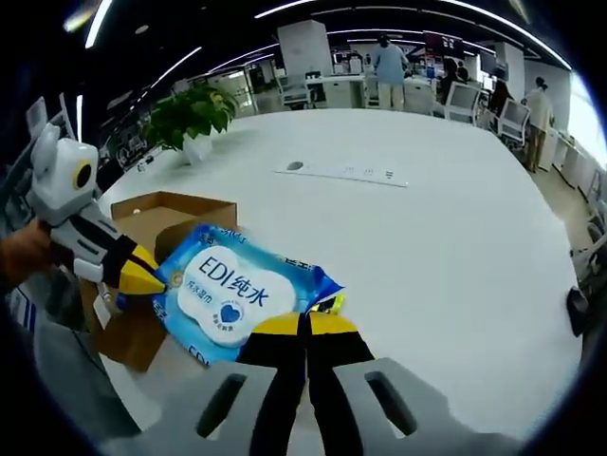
### Could you estimate how far the surface at (246, 339) is from the camera?
roughly 11.2 cm

### Which one is closer to the lens, the surface at (135, 178) or the surface at (401, 137), in this image?
the surface at (401, 137)

### I want the depth gap: how far behind the surface at (405, 122) is the surface at (297, 80)?
roughly 204.4 cm

### Could you estimate how far the surface at (381, 185) is from the camera?
roughly 34.4 cm

### What's the camera depth reading for the surface at (399, 192)?
roughly 32.3 cm

### Determine the distance from the surface at (135, 178) to the surface at (399, 192).
roughly 130.1 cm

### How far apart are the surface at (405, 122) and the surface at (401, 137) in real space, point to point?
roughly 17.5 cm

